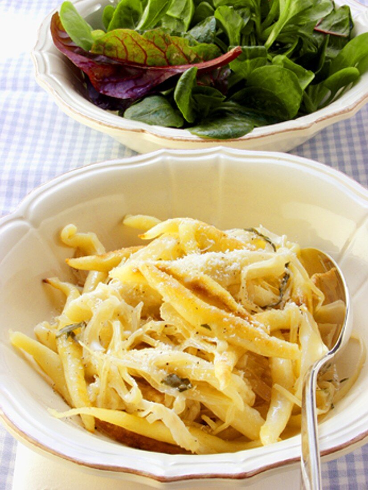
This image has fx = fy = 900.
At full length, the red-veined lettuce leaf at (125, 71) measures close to 4 inches.
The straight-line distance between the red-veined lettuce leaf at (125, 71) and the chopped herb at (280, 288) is 8 inches.
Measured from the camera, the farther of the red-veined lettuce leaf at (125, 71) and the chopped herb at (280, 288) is the red-veined lettuce leaf.
